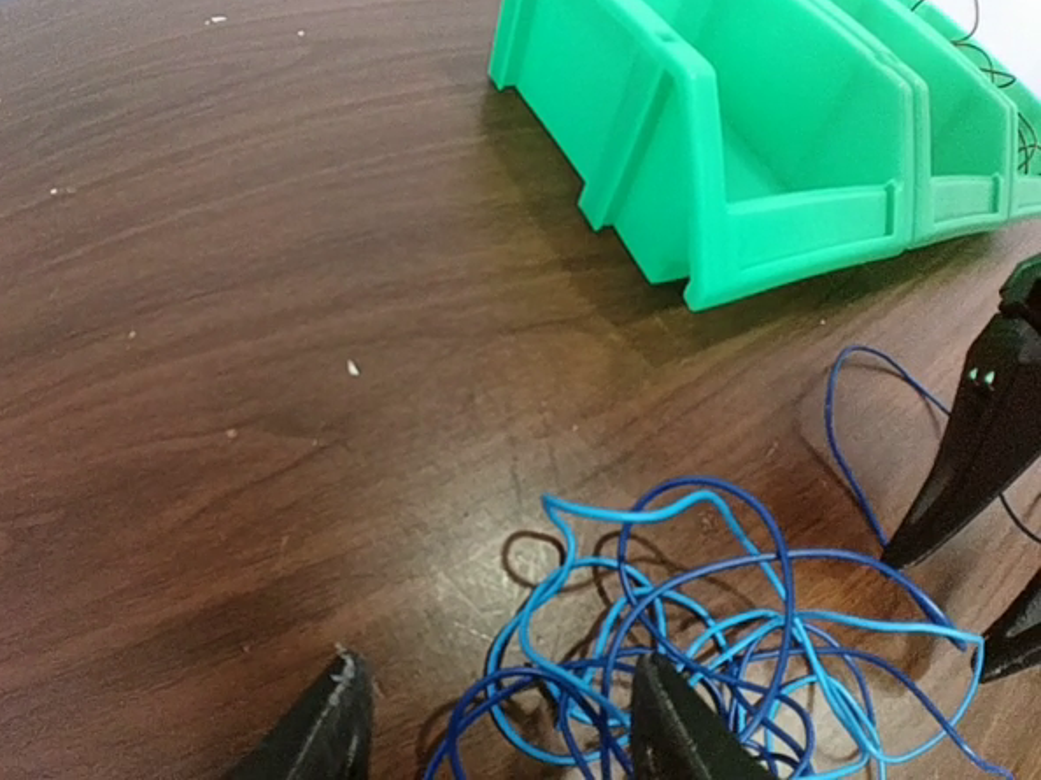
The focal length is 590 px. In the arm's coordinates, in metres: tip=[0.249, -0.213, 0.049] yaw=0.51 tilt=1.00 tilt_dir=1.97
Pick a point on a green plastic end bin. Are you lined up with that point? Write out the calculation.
Green plastic end bin: at (738, 144)
Where the gripper would land if lowered vertically: (474, 689)
Gap right in the image: about 0.119 m
Gap up in the image: about 0.220 m
Image right, in the arm's axes = (cos(yaw), sin(yaw)) = (cos(0.51), sin(0.51)) = (0.873, 0.488)
Image up, in the arm's axes = (-sin(yaw), cos(yaw)) = (-0.488, 0.873)
Move = gap right * image right + gap up * image up = 0.119 * (0.873, 0.488) + 0.220 * (-0.488, 0.873) = (-0.003, 0.250) m
New position = tip + move = (0.249, -0.213) + (-0.003, 0.250) = (0.246, 0.037) m
Length of the move = sqrt((-0.003)^2 + 0.250^2) = 0.250 m
Lined up (within 0.02 m)? 0.250 >= 0.02, so no
